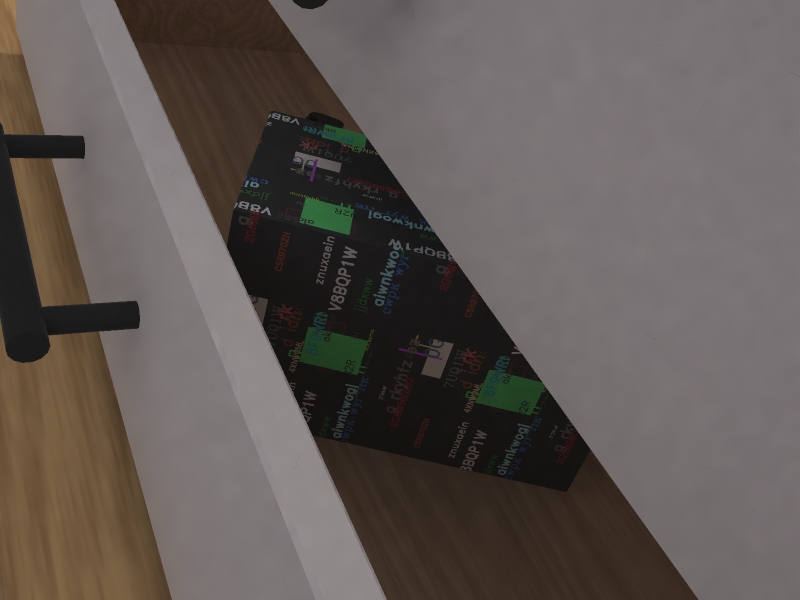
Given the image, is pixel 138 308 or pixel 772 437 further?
pixel 138 308

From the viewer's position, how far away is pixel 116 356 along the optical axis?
0.955ft

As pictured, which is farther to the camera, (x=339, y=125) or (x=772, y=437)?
(x=339, y=125)

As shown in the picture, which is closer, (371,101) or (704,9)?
(704,9)

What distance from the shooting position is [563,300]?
0.598 ft

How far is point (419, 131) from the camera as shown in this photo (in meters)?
0.229

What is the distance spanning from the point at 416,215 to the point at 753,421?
0.481 feet

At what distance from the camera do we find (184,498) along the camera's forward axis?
226mm

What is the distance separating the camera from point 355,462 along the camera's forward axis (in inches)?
11.75

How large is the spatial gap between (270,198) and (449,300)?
5.9 centimetres

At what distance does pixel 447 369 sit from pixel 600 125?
0.127 metres

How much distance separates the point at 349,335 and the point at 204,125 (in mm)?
208

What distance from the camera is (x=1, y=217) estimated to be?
0.888 feet

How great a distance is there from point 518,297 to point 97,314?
12.2 cm

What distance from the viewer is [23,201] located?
38.1 centimetres

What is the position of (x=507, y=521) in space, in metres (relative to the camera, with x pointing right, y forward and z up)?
(0.035, 0.296, -0.071)

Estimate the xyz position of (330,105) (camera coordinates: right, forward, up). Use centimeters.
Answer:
(-3.7, 49.5, 10.5)

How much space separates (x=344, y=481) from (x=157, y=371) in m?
0.077

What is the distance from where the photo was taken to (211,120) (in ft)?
1.473

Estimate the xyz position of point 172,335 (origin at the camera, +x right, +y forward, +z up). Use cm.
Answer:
(-5.6, 22.6, -0.9)

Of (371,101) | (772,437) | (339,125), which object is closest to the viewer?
(772,437)

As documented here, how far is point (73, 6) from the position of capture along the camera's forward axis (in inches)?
12.60

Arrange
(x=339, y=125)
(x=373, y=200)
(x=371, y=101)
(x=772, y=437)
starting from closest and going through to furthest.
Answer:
(x=772, y=437), (x=371, y=101), (x=373, y=200), (x=339, y=125)
